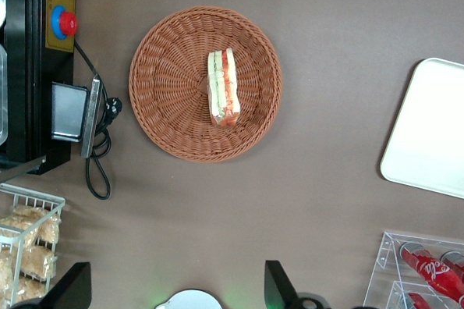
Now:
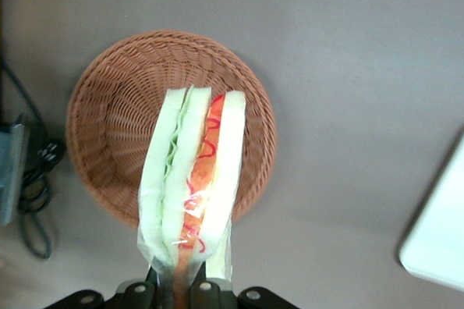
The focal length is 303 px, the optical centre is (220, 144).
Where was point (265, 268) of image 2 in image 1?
[280, 189]
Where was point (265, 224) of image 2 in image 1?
[277, 153]
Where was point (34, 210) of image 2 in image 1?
[98, 155]
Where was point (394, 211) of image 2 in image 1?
[372, 133]
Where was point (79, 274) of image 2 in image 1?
[133, 210]
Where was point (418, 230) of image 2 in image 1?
[391, 147]
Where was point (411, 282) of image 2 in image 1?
[391, 190]
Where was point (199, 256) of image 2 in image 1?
moved
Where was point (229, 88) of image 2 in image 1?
[244, 48]
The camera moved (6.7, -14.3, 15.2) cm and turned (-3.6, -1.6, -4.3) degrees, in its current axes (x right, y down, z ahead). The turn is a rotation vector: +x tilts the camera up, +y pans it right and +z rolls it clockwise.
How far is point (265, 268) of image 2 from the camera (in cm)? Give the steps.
In image 1: (280, 189)
Lens distortion: small
Corrected for the turn = (280, 189) rotated by (3.6, 1.6, 4.3) degrees = (286, 175)
Disparity in y = 175 - 268 = -93 px
Pixels from centre = 175 - 144 = 31 px
Depth = (focal length * move down - pixels from centre * move ahead) / disparity = (303 * (-14.3) - 31 * 15.2) / (-93) = (-4332.9 - 471.2) / (-93) = -4804.1 / (-93) = 51.7 cm
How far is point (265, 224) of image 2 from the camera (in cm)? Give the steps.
In image 1: (277, 153)
Lens distortion: small
Corrected for the turn = (277, 153) rotated by (3.6, 1.6, 4.3) degrees = (286, 139)
Disparity in y = 139 - 224 = -85 px
Pixels from centre = 139 - 144 = -5 px
Depth = (focal length * move down - pixels from centre * move ahead) / disparity = (303 * (-14.3) - (-5) * 15.2) / (-85) = (-4332.9 - (-76)) / (-85) = -4256.9 / (-85) = 50.1 cm
